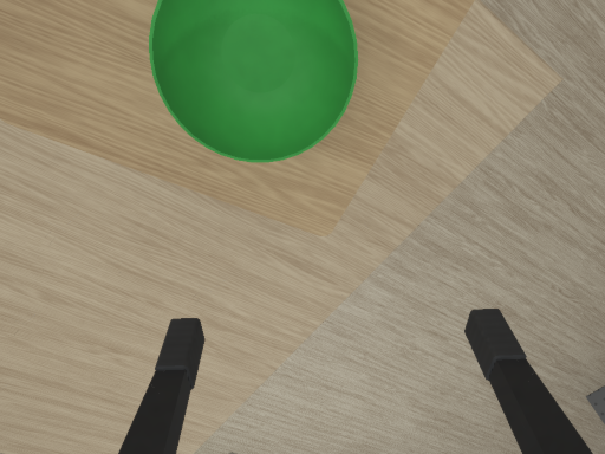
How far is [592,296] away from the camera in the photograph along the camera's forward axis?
5.399ft

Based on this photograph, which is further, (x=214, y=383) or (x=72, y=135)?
(x=214, y=383)

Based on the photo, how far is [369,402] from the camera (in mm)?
2030

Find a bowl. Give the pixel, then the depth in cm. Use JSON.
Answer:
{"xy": [254, 72], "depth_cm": 40.2}

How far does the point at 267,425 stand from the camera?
6.931 ft

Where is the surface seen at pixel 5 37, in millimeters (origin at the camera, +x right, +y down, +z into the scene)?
(-286, -183, 378)

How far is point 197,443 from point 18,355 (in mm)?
391

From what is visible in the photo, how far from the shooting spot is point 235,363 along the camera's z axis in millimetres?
676

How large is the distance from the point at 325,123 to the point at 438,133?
14.7cm

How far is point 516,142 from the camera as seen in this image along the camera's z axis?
1.235m

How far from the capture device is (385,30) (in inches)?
15.28

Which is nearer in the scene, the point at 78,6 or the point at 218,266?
the point at 78,6

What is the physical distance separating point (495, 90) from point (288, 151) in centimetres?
23.7

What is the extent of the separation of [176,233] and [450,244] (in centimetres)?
118.2

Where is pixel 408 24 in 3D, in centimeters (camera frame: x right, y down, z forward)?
(10.4, -19.9, 38.6)

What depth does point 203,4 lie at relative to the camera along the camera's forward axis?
35.4cm

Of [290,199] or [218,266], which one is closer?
[290,199]

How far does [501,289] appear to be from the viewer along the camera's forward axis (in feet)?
5.250
